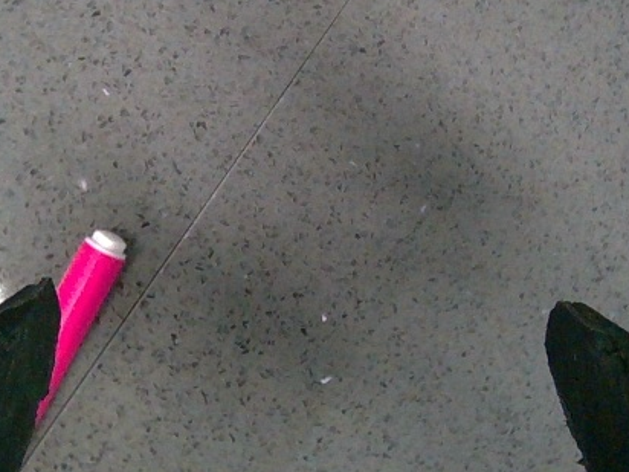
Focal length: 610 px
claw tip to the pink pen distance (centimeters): 12.1
